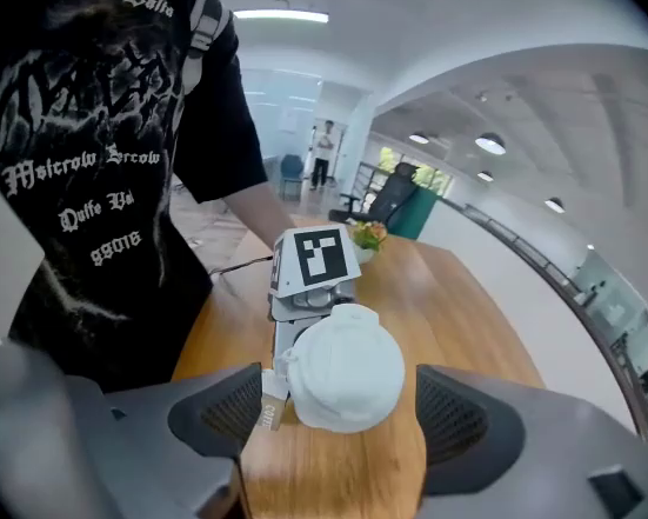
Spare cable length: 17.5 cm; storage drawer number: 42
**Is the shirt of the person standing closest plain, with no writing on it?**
No, it has white lettering.

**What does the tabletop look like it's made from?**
It appears to be made of wood with a warm brown finish.

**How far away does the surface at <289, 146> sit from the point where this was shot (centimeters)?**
The depth is 324.7 centimeters.

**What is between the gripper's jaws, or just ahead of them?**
A white lidded cup, just ahead of the jaws

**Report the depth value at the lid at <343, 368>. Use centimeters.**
I'd estimate 9.6 centimeters.

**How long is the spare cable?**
17.5 cm

